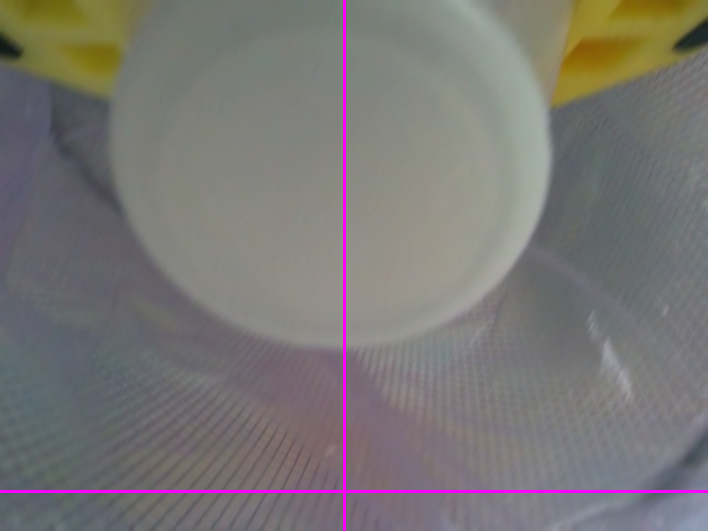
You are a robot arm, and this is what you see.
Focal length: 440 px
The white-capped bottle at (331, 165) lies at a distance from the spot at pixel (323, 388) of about 0.114 m.
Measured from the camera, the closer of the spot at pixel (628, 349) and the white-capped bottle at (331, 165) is the white-capped bottle at (331, 165).
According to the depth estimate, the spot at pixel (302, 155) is 0.056 m from the camera.
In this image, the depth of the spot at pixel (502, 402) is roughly 0.143 m.
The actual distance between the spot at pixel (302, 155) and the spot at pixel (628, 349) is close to 0.134 m.
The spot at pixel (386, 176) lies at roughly 0.057 m from the camera.
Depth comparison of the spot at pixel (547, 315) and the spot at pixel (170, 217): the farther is the spot at pixel (547, 315).
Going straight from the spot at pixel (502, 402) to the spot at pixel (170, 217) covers 0.123 m.
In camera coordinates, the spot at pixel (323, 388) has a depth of 0.155 m.
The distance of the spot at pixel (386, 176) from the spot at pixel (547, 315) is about 0.130 m.
